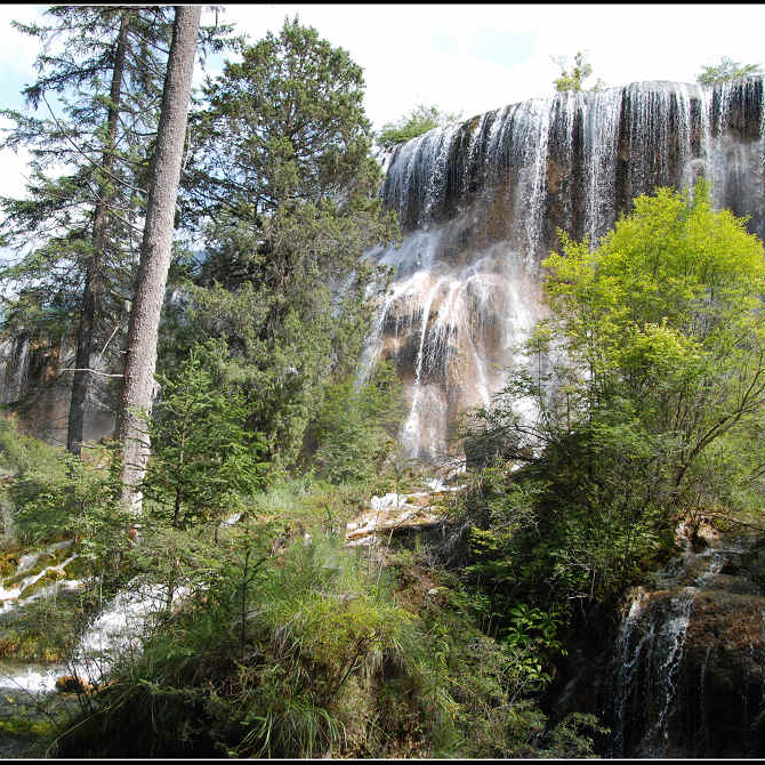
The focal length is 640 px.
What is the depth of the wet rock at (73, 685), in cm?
529.3
